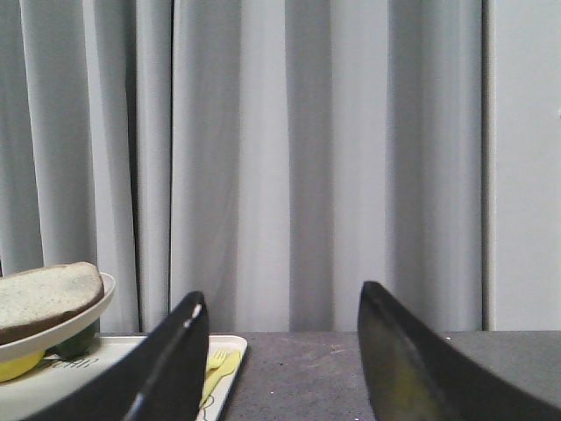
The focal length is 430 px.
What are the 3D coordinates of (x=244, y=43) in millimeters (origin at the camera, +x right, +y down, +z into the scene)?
(-59, -275, 758)

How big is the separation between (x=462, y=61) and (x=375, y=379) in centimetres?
71.7

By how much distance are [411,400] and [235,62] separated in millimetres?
752

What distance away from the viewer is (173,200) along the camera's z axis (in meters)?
0.769

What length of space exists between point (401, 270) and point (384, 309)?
2.309ft

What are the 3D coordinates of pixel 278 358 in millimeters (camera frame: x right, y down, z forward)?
(1, 243, 667)

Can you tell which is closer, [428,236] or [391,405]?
[391,405]

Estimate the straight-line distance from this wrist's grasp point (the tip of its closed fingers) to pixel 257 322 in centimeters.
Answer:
72.4

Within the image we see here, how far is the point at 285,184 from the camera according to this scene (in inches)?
29.78

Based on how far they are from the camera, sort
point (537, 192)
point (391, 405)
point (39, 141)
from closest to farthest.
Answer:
point (391, 405)
point (537, 192)
point (39, 141)

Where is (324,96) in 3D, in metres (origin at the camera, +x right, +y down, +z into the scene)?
(0.082, -0.180, 0.752)

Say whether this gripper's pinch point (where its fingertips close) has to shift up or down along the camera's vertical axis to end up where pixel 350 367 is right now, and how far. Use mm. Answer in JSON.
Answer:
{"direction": "down", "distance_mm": 209}

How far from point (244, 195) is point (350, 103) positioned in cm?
25.0

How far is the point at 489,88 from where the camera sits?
70.4cm

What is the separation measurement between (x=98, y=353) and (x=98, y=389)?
722mm

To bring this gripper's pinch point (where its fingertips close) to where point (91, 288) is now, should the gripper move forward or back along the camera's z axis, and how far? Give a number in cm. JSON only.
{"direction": "forward", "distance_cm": 36.0}

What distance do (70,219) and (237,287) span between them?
336 mm

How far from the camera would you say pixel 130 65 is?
77.0cm

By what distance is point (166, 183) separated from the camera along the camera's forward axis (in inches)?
30.29

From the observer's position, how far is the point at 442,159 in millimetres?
736

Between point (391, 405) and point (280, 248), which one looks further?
point (280, 248)

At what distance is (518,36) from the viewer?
0.681 metres

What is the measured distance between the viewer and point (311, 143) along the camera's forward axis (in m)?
0.758

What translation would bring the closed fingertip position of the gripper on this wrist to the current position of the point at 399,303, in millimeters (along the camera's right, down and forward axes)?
(25, -8, -17)

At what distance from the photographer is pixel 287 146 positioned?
29.25 inches

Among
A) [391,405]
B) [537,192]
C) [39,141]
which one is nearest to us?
[391,405]

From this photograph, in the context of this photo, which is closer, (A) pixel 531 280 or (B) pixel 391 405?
(B) pixel 391 405
